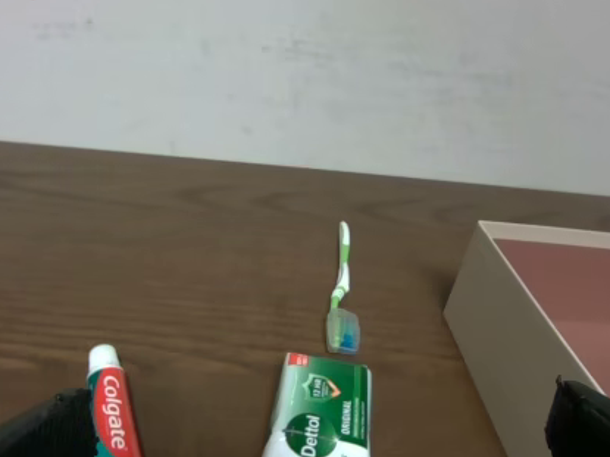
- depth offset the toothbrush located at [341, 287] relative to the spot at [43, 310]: 6.3 centimetres.
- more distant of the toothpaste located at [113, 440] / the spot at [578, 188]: The spot at [578, 188].
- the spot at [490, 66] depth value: 57.8 centimetres.
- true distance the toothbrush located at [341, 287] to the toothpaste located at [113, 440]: 21.8 centimetres.
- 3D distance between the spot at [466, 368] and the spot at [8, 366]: 31.0 centimetres.
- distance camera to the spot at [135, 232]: 44.8 centimetres.
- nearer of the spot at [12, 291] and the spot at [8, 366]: The spot at [8, 366].
